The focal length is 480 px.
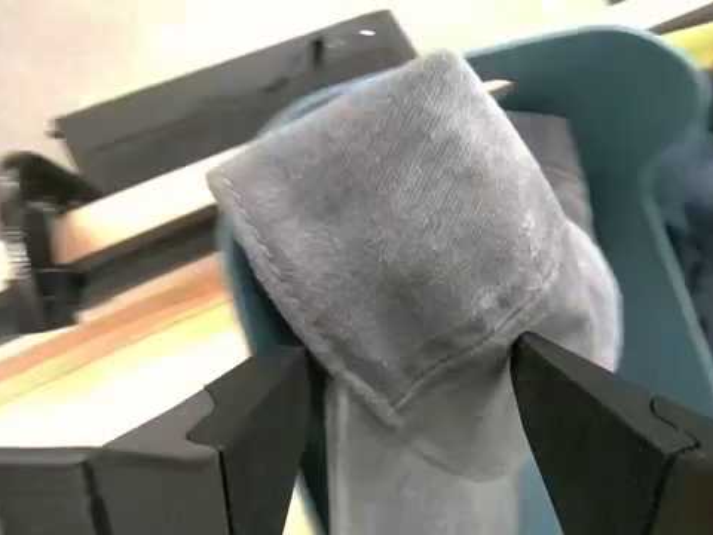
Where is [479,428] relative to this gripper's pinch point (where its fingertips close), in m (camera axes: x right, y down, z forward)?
(0.014, 0.019, 0.006)

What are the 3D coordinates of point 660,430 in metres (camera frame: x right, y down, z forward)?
(0.041, 0.022, 0.062)

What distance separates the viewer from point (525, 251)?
10.7 centimetres

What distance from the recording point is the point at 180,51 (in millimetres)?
1109

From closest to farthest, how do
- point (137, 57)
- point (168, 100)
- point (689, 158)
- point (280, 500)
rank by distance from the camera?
1. point (280, 500)
2. point (689, 158)
3. point (168, 100)
4. point (137, 57)

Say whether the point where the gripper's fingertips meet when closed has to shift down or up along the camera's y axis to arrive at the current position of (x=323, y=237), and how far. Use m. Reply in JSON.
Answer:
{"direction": "up", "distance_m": 0.027}

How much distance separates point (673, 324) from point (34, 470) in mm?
250

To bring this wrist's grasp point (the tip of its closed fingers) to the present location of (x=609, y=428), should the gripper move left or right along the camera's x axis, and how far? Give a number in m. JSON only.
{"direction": "right", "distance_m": 0.022}

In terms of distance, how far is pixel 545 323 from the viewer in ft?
0.360

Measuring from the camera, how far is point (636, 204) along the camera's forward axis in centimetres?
21.7

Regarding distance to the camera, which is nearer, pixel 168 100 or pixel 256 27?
pixel 168 100

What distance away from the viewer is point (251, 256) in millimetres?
104

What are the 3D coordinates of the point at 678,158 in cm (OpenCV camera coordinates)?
(14.6, -5.0, 21.1)

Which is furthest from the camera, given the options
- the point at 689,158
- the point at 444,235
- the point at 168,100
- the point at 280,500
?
the point at 168,100

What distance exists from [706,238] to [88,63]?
1228mm

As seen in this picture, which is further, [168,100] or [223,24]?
[223,24]

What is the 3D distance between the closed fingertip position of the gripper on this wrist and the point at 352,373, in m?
0.017

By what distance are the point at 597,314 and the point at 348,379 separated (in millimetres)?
66

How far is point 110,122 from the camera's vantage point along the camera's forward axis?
57.6 centimetres

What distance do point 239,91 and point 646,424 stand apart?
0.609 metres

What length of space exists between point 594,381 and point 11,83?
1305 millimetres

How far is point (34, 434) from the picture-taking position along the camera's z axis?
231 millimetres

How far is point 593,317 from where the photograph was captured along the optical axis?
4.64 inches

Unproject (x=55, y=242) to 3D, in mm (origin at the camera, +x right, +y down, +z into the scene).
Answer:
(-136, -11, 223)

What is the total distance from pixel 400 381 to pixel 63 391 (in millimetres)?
200

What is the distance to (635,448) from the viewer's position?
2.49 inches
